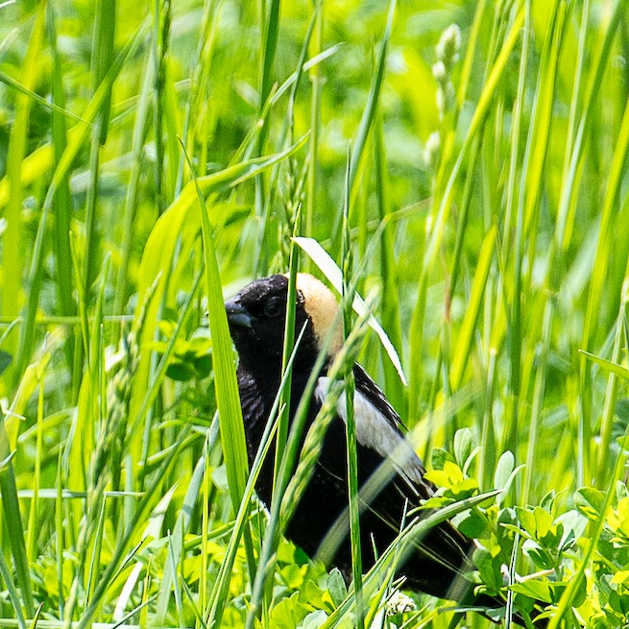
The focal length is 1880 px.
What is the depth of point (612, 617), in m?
0.462
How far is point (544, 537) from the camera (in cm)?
45.8
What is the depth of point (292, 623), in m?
0.474
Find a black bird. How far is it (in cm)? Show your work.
Position in the image: (373, 443)
Opposite edges: (248, 287), (518, 618)
Span in the image = √((518 - 248)² + (618 - 287)²) = 427 px
Physical span ≈ 14.0 cm
Depth = focal length · physical span / span in the image = 1880 · 14.0 / 427 = 61.6 cm
